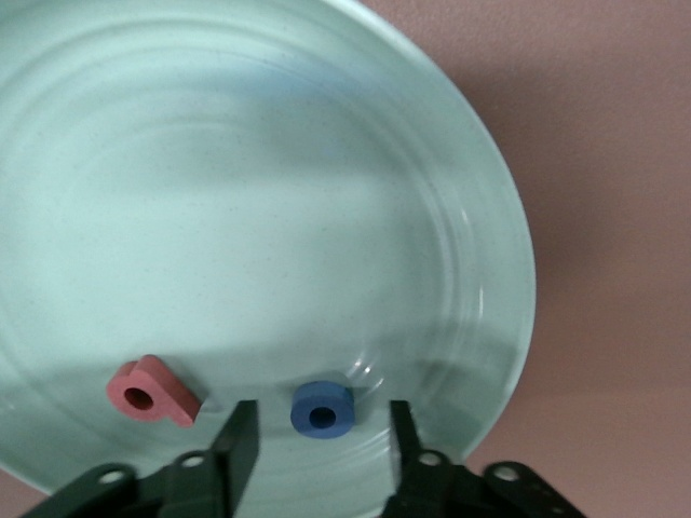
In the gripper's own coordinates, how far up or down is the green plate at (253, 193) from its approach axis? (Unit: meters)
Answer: Shift 0.087 meters up to line up.
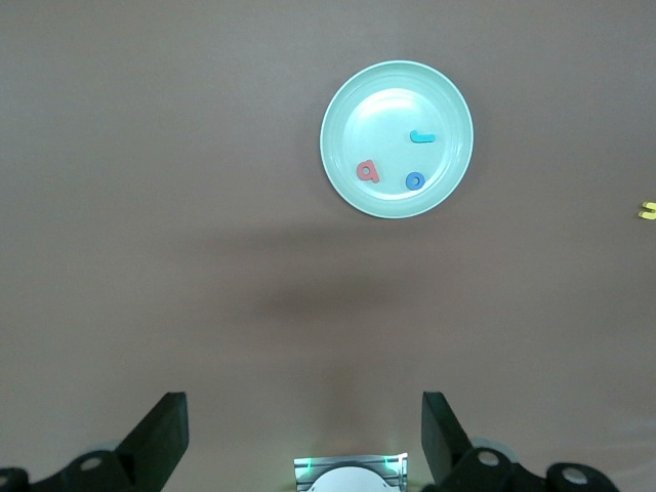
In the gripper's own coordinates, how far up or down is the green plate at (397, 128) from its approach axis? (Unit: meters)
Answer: Shift 0.192 meters up to line up.
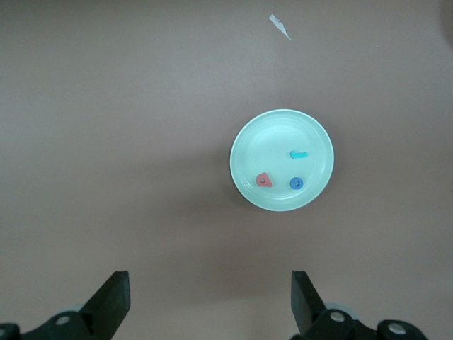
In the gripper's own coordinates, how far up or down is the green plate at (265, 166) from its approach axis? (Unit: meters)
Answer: Shift 0.042 meters up to line up.
